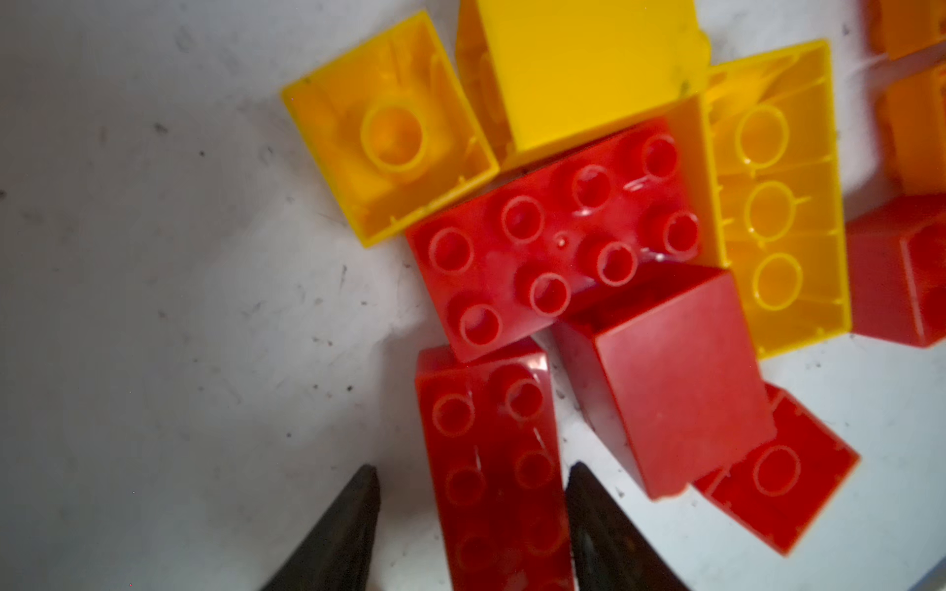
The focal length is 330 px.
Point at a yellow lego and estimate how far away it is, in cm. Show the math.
Position in the image: (379, 109)
Edges: (321, 169), (463, 93)
Span in pixels = sqrt((463 - 321)**2 + (169 - 93)**2) = 161 px
True span ~ 3.1 cm
Distance = focal length * true span / span in pixels = 330 * 3.1 / 161 = 6.4 cm
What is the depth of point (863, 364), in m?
0.11
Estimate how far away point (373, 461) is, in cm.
9.5
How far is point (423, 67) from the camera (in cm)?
6.7
